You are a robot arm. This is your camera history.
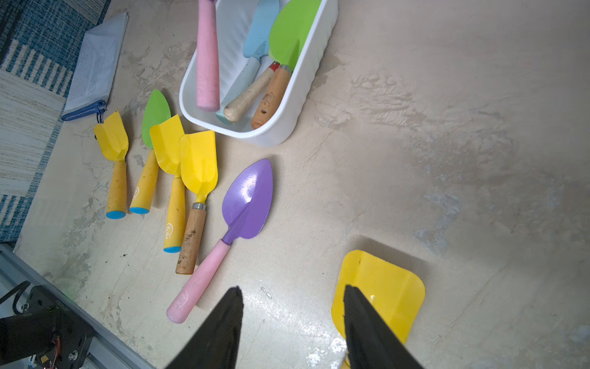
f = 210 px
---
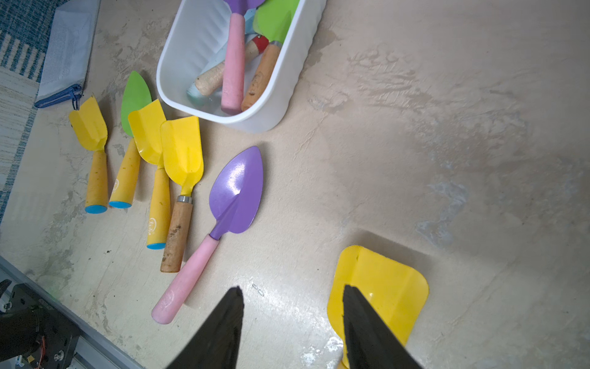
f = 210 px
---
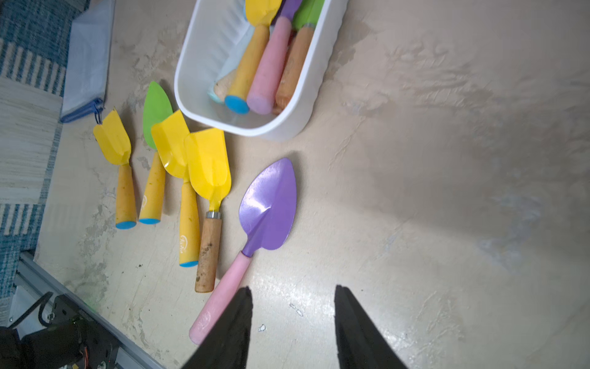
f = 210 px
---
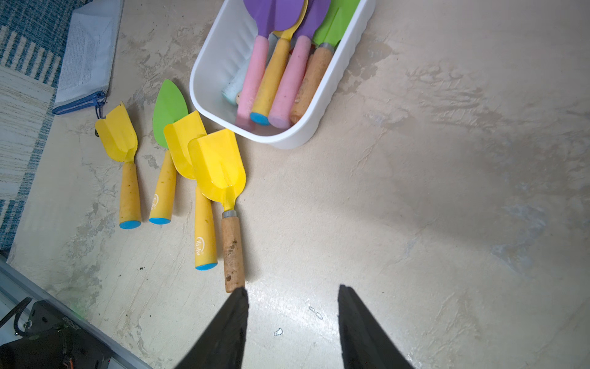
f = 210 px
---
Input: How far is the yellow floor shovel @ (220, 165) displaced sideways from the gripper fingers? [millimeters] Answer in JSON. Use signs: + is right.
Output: {"right_mm": -96}
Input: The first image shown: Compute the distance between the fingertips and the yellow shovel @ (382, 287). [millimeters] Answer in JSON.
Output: {"estimate_mm": 148}
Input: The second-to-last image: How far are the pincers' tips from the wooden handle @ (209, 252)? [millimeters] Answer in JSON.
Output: {"estimate_mm": 189}
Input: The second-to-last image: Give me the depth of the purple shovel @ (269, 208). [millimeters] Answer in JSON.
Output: {"estimate_mm": 248}
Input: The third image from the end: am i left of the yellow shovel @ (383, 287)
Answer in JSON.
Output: {"estimate": true}
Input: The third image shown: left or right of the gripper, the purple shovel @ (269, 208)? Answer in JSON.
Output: {"estimate": "left"}
